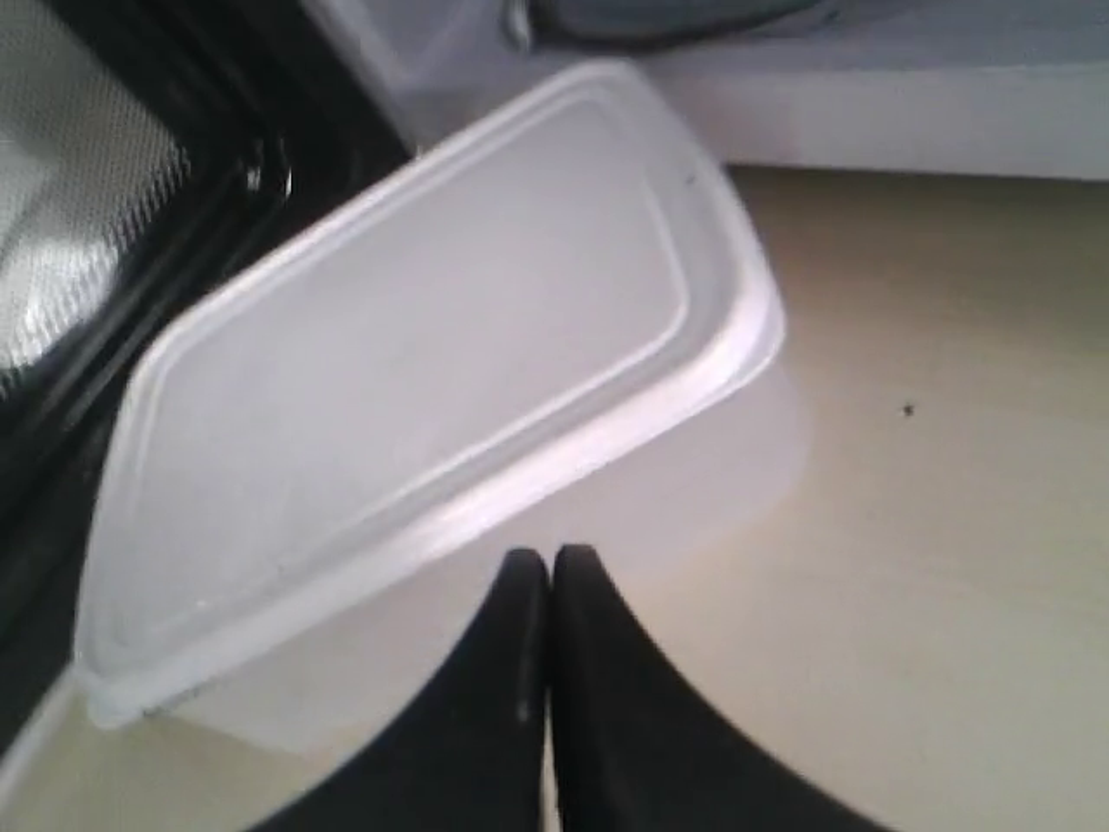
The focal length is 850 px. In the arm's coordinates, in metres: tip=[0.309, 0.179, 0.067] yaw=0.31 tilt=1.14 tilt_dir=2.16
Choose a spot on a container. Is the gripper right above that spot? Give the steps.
Container: at (447, 377)
Where the gripper would land: (613, 661)
Offset right in the picture ≈ -0.039 m
Offset up in the picture ≈ 0.075 m
Picture right, in the arm's axes = (cos(yaw), sin(yaw)) = (cos(0.31), sin(0.31)) = (0.952, 0.305)
Picture up, in the arm's axes = (-sin(yaw), cos(yaw)) = (-0.305, 0.952)
Move = offset right × picture right + offset up × picture up = -0.039 × (0.952, 0.305) + 0.075 × (-0.305, 0.952) = (-0.060, 0.060) m
New position = tip + move = (0.309, 0.179) + (-0.060, 0.060) = (0.249, 0.239) m
Distance to move = √((-0.060)² + 0.060²) = 0.085 m
Lined up (within 0.02 m)? 0.085 ≥ 0.02, so no
